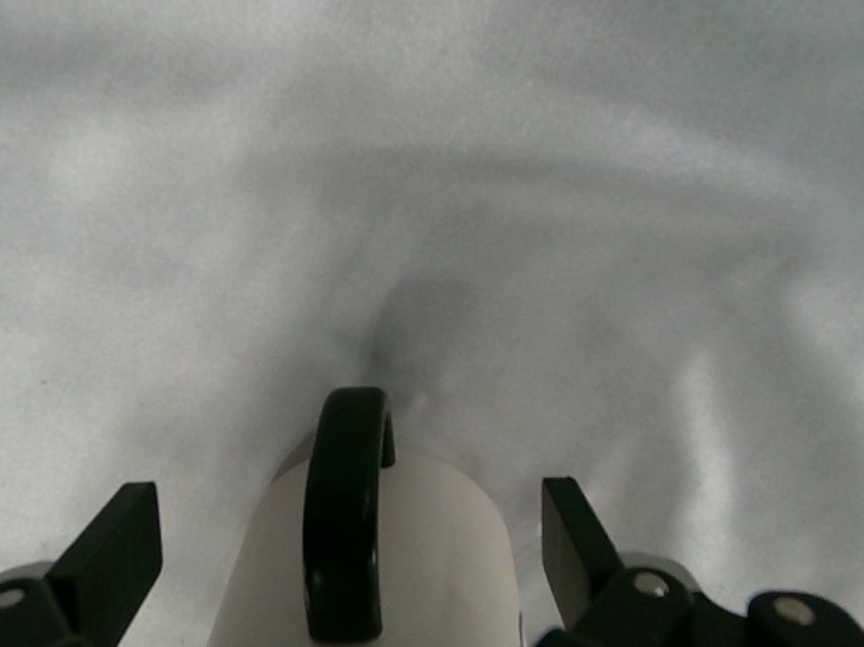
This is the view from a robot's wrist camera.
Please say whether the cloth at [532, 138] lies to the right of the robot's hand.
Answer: Yep
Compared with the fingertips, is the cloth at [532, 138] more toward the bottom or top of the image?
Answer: Top
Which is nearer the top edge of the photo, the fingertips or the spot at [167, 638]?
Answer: The fingertips
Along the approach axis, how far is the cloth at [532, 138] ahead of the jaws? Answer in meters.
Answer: 0.027m
